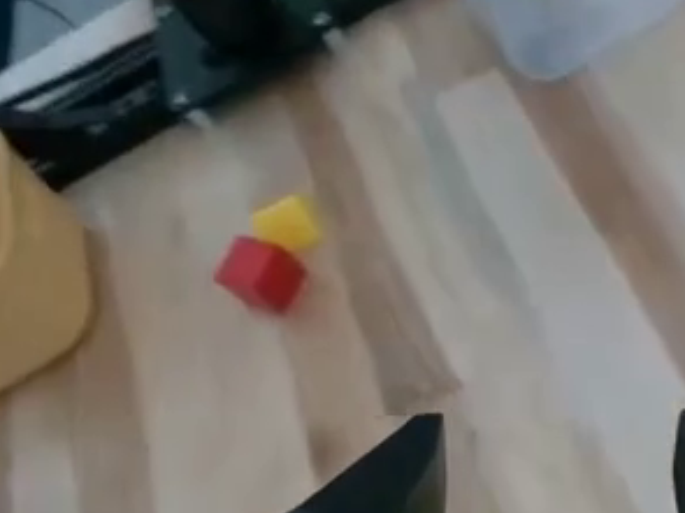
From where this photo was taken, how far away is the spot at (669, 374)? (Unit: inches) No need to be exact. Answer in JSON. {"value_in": 12}
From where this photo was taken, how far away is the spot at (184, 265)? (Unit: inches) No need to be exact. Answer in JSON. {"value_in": 19}
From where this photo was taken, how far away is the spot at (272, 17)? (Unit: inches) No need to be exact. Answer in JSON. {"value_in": 21}
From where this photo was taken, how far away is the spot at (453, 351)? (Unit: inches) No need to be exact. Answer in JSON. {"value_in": 14}
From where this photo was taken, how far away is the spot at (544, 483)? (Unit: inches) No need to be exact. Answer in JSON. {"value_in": 12}
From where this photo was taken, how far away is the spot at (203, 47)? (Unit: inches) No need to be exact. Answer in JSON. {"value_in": 22}
